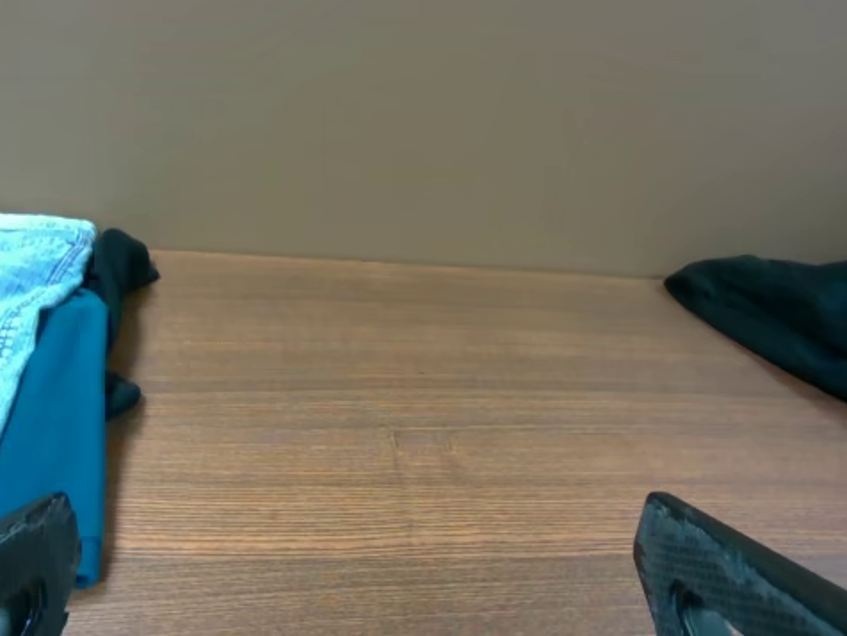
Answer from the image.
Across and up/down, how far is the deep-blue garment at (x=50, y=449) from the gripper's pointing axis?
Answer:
To line the gripper up with the deep-blue garment at (x=50, y=449) in its own frame, it should move 16.6 cm left and 12.6 cm down.
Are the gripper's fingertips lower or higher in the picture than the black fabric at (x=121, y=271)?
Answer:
The gripper's fingertips are lower in the picture.
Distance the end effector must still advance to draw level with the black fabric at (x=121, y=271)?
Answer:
Only counting the approach direction, the black fabric at (x=121, y=271) is forward of the fingertip plane by 38.1 cm.
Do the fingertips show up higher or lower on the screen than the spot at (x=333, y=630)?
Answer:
The fingertips are higher in the picture.
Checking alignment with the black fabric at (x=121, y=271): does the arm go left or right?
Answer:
For alignment with the black fabric at (x=121, y=271), the direction of travel is left.
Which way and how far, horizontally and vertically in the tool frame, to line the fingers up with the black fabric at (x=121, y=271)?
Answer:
The sideways and vertical offset from the gripper's axis to the black fabric at (x=121, y=271) is 20.3 cm left and 10.7 cm down.
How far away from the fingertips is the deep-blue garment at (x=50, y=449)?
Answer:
Distance from the fingertips to the deep-blue garment at (x=50, y=449): 27.1 cm.
